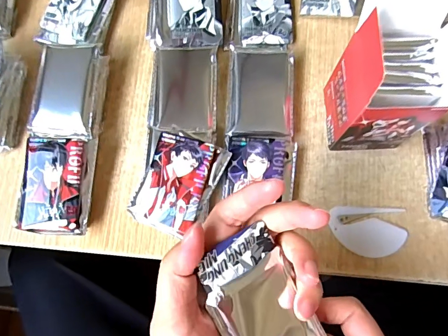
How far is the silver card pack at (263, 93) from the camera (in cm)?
36.9
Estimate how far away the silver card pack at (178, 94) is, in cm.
37.0
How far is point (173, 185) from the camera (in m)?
0.34
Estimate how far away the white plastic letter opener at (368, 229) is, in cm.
34.6
